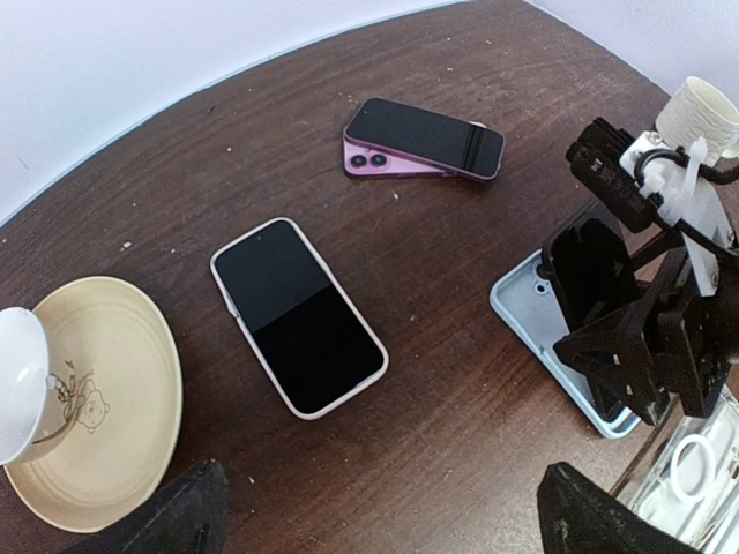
the cream plate at (111, 461) offset above or below gripper aim (wrist camera):
Down: 0.120 m.
distance camera to the purple phone at (424, 137):
0.344 m.
fingertip plane to the cream plate at (111, 461):
0.085 m.
the purple phone at (424, 137) left or right of hand:
Right.
the cream plate at (111, 461) left or right of hand:
Left.
